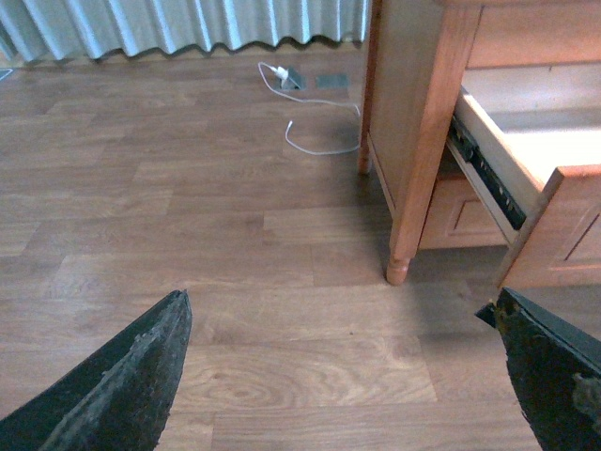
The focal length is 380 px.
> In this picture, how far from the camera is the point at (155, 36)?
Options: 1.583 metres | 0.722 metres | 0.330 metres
1.583 metres
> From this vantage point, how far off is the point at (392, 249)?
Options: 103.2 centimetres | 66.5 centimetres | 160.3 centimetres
66.5 centimetres
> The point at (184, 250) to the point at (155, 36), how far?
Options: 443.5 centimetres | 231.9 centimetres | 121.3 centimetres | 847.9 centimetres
121.3 centimetres
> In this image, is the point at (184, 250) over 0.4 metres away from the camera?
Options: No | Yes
Yes
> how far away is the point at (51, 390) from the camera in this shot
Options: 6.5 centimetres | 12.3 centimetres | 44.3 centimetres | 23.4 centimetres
6.5 centimetres
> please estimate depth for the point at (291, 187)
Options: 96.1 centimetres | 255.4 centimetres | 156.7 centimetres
96.1 centimetres
